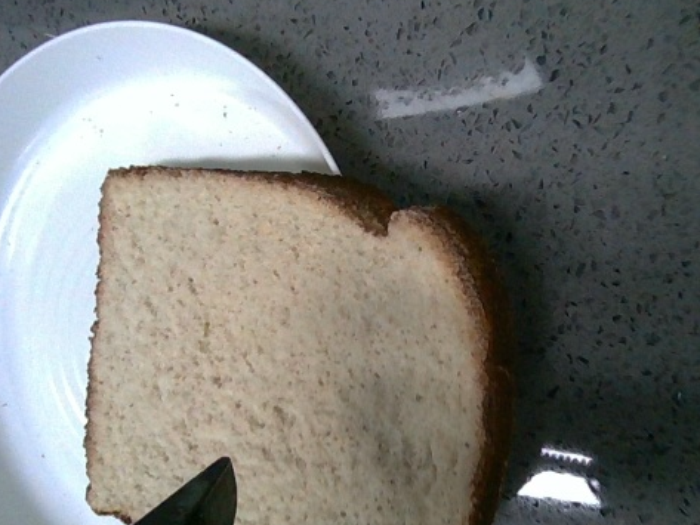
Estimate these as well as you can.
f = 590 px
For the fingertips to meet the bread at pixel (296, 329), what sideways, vertical and forward/back shift is required? No need to be exact. Reply in plain English.
The fingertips need to go 4 centimetres to the left, 0 centimetres up and 4 centimetres forward.
